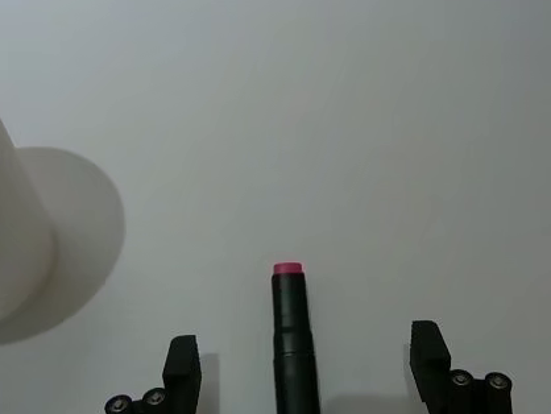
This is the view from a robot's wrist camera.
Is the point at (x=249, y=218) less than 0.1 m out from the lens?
No.

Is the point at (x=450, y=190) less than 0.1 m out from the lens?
No.

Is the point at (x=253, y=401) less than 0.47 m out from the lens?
Yes.

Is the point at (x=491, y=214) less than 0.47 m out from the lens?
Yes.

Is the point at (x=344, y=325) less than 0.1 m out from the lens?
No.

